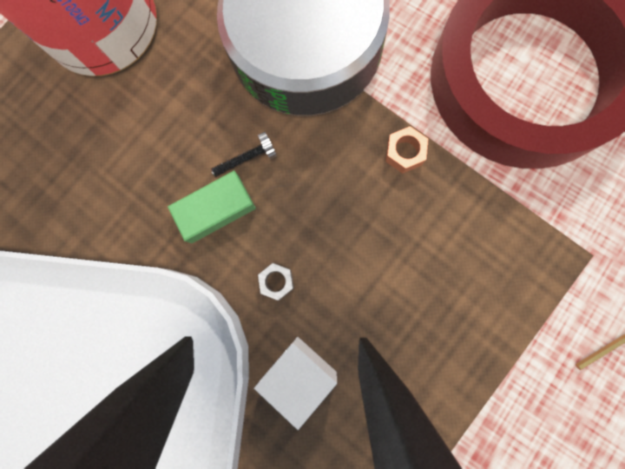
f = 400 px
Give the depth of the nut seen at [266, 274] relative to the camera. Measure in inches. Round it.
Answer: Around 8 in
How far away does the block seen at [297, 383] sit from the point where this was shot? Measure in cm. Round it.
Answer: Around 18 cm
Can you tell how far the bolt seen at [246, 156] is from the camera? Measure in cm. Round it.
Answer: Around 21 cm
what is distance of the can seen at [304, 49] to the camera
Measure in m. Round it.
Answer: Around 0.19 m
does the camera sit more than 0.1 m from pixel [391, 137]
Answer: Yes
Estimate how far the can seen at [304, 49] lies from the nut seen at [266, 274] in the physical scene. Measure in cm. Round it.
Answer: Around 11 cm
